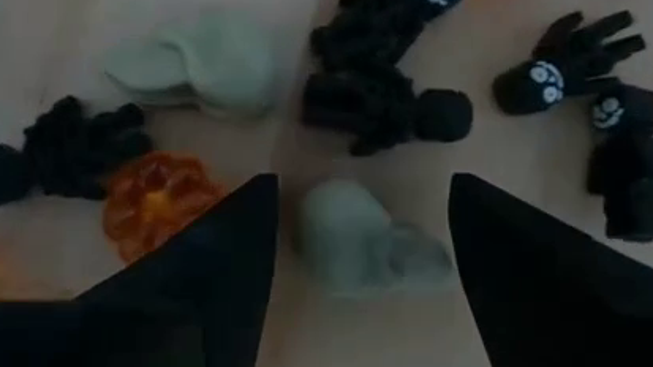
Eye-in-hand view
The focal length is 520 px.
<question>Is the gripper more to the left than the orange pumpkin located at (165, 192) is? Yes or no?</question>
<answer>No</answer>
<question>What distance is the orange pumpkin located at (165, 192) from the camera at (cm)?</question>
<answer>9.9</answer>
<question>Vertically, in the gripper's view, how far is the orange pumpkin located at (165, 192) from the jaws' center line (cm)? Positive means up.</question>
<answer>0.6</answer>
